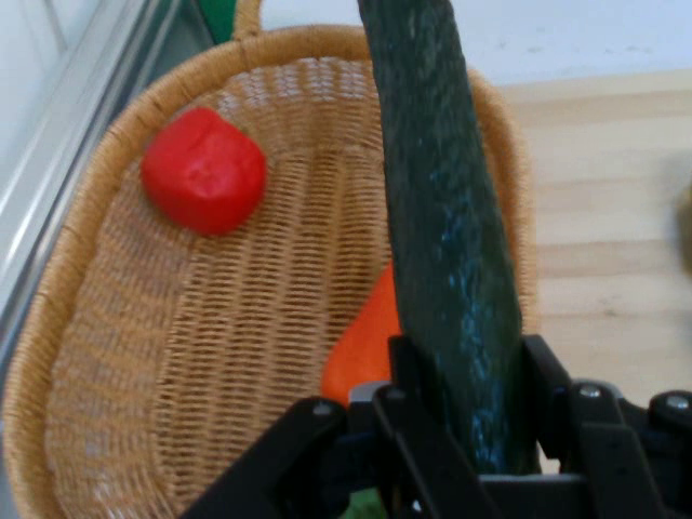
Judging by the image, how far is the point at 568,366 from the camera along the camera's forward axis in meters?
0.370

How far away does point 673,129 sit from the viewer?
17.40 inches

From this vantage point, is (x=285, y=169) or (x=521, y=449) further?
(x=285, y=169)

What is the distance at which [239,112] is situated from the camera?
48.6 centimetres

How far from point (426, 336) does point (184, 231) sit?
0.336 metres

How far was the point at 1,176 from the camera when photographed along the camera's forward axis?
0.490m

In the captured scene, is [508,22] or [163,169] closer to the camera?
[163,169]

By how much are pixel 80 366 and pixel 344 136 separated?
240 millimetres

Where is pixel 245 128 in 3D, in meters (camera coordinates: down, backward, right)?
(-0.098, -0.490, -0.075)

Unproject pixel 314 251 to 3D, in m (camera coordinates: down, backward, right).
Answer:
(-0.005, -0.443, -0.022)

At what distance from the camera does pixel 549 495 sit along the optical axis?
0.350 feet

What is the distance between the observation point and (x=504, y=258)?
165 millimetres

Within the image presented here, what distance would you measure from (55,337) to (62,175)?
16.2cm

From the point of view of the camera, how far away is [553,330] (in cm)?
38.2

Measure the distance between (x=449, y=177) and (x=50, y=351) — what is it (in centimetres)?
30.6

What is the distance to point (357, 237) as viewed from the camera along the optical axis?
44.3 centimetres

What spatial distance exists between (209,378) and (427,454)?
1.033 feet

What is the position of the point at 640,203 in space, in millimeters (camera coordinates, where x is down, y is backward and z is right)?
(-35, -416, 185)

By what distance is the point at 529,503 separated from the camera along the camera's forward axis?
105mm

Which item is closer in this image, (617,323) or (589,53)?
(617,323)

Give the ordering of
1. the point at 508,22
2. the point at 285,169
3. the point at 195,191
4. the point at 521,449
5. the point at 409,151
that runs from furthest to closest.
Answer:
the point at 508,22 → the point at 285,169 → the point at 195,191 → the point at 409,151 → the point at 521,449

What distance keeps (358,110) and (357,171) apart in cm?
4.8

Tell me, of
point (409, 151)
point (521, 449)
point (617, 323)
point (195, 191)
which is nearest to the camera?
point (521, 449)
